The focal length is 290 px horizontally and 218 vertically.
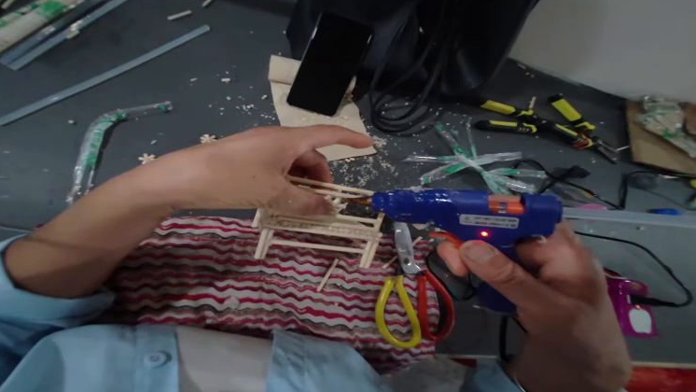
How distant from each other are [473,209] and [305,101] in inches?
11.87

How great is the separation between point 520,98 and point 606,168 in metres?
0.229

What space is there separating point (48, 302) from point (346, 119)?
15.40 inches

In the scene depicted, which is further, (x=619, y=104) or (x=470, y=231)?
(x=619, y=104)

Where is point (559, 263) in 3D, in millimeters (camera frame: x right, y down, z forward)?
(115, 48, 182)

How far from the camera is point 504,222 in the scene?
181mm

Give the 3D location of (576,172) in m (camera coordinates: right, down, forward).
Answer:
(0.374, -0.053, 0.546)

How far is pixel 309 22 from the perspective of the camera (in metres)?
0.360

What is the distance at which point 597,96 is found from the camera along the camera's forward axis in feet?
2.152

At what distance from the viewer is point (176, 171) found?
0.148 meters

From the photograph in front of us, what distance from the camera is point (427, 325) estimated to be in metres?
0.377

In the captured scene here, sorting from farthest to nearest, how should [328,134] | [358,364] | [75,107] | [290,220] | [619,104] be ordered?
[619,104], [75,107], [358,364], [290,220], [328,134]

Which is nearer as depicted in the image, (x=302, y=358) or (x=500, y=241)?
(x=500, y=241)

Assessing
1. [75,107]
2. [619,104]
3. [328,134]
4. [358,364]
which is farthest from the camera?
[619,104]

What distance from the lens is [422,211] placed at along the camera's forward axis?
19.4cm

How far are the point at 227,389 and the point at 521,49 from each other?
2.449 ft

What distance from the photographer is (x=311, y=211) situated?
7.72 inches

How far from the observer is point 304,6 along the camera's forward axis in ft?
1.161

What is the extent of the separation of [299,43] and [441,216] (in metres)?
0.363

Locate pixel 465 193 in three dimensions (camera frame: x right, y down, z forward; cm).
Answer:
(6.8, -0.3, 18.6)

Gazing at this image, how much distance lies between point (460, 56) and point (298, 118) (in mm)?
253

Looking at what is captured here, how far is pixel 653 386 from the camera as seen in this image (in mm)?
758

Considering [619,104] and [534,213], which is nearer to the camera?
[534,213]
